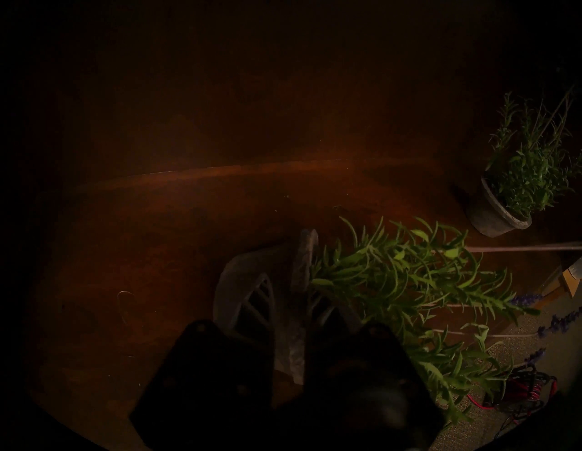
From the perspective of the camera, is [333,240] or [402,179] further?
[402,179]

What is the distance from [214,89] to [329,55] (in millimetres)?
121

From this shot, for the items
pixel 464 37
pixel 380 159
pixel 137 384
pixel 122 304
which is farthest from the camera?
pixel 380 159

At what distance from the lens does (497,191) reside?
0.248 m

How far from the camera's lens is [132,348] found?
0.497 ft

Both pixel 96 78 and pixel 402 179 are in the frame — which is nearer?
pixel 96 78

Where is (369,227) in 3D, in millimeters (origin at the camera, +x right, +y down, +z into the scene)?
(95, 1, 260)

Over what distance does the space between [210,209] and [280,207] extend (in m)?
0.080

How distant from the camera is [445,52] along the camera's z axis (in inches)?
8.64

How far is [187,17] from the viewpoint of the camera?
0.476 feet

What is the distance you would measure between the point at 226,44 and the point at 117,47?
0.097 meters

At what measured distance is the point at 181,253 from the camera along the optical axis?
20.6 cm

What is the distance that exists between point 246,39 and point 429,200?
0.307 m

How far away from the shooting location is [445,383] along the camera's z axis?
0.108 m

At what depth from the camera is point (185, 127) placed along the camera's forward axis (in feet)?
0.742

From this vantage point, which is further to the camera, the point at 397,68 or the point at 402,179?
the point at 402,179

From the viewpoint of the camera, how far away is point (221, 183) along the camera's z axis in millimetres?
267

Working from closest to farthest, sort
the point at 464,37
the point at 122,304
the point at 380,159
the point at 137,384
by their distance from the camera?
the point at 137,384, the point at 122,304, the point at 464,37, the point at 380,159

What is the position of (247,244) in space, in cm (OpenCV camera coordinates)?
(-4.3, 1.9, 22.3)

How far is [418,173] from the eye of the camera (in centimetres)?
34.5

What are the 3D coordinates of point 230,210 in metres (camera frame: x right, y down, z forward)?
(-0.067, -0.018, 0.245)

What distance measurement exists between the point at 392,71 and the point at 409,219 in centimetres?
18.3

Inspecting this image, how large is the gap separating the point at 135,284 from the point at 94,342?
59 mm
